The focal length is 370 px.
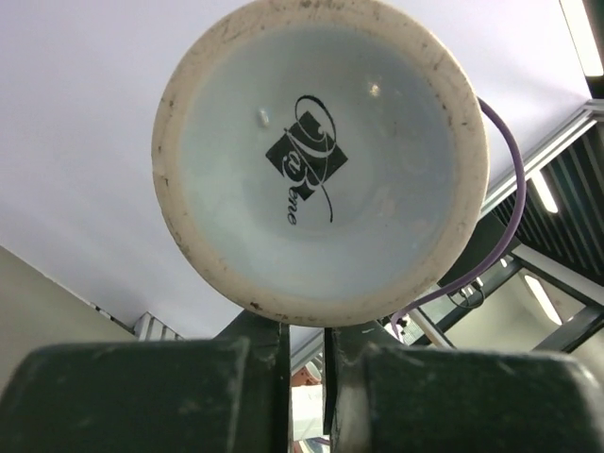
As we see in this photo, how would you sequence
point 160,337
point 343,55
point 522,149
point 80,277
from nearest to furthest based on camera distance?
point 343,55, point 80,277, point 160,337, point 522,149

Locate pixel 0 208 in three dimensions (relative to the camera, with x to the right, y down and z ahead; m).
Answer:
(-0.463, -0.029, 0.551)

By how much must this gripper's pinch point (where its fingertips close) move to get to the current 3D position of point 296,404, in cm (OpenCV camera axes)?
(-1.3, 20.0, 30.5)

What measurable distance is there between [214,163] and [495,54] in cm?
72.9

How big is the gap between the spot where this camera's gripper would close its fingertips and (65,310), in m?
0.52

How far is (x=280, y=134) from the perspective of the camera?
0.08 m

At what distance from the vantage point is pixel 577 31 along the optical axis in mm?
660

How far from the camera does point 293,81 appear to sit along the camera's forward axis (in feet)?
0.25

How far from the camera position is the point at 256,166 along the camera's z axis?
0.279ft

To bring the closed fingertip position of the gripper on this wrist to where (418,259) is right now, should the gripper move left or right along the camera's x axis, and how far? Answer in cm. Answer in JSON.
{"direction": "right", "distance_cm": 2.3}

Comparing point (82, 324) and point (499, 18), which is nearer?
point (82, 324)

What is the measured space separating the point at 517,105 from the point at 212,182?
779 millimetres

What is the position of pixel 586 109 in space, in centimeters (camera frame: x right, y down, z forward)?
(55.3, -23.2, 72.1)

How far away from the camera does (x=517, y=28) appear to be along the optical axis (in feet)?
2.09

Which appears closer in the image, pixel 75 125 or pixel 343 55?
pixel 343 55

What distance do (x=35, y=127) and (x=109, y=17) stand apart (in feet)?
0.62

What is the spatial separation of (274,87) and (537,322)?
3.79m

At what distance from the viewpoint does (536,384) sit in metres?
0.03

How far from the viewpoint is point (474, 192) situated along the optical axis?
7.5 cm

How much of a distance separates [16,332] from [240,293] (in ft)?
1.64

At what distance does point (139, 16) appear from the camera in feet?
1.64

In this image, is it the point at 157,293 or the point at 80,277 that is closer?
the point at 80,277

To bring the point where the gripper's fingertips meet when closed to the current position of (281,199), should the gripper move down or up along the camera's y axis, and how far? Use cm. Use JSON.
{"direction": "up", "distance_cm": 2.6}

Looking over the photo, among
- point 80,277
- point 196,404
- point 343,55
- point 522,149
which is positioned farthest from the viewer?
point 522,149

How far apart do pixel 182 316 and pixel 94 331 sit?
182mm

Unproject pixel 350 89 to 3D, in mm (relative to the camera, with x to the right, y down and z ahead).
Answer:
(9, -29, 76)

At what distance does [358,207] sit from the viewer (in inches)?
3.38
